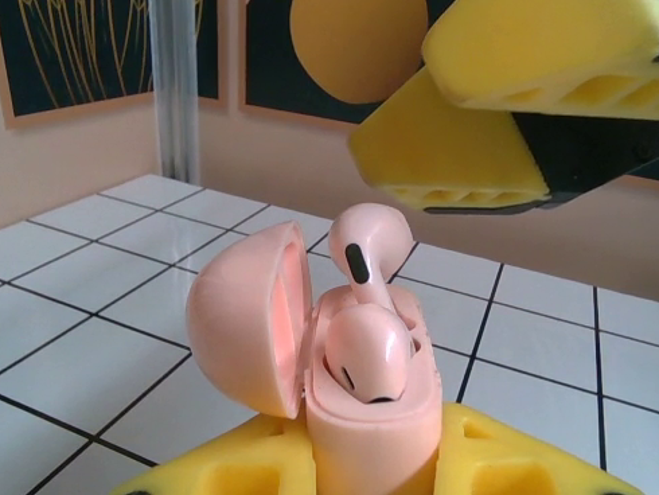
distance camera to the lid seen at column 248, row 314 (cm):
7.1
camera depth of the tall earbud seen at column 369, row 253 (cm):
9.6
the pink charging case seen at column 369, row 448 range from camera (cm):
7.0
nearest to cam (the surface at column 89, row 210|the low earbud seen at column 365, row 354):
low earbud seen at column 365, row 354
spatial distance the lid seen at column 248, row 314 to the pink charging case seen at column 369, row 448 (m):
0.024
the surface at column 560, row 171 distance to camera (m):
0.158
